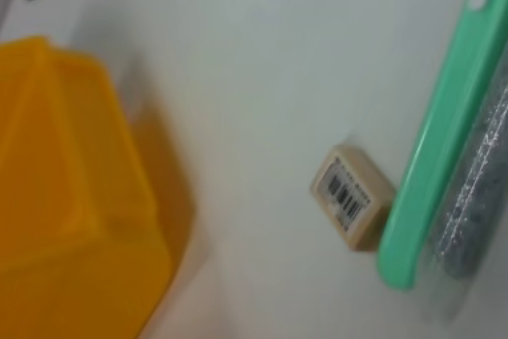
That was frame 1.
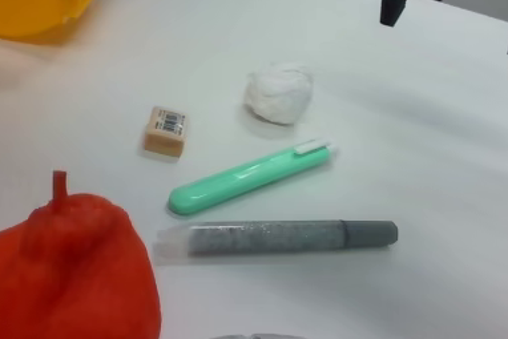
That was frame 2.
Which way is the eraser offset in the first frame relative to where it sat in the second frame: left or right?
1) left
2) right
2) right
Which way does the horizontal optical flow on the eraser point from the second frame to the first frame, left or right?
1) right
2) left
1) right
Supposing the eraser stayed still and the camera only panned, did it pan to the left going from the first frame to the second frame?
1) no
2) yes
1) no
